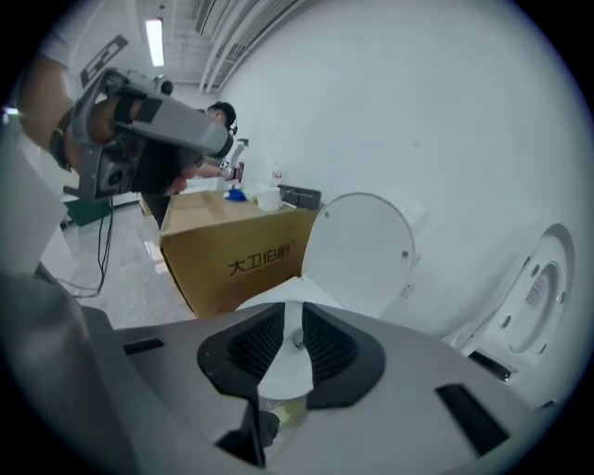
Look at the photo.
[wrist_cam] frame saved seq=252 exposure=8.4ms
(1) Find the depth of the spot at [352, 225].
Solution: Along the camera's viewing axis, the spot at [352, 225] is 42.0 cm out.
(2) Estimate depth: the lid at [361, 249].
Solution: The lid at [361, 249] has a depth from the camera of 40.9 cm.
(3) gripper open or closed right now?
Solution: Open, with a gap between the fingers
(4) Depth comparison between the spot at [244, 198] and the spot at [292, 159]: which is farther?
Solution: Of the pair the spot at [244, 198] and the spot at [292, 159], the one farther out is the spot at [292, 159].
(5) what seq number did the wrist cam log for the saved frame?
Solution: 252
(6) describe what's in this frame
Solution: Fisheye view past black gripper fingers toward a white toilet with its lid up, a cardboard box with Chinese characters beside it, and people in the background, with another handheld gripper device at upper left.
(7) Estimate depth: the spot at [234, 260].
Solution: The spot at [234, 260] appears at a camera distance of 57.2 cm.
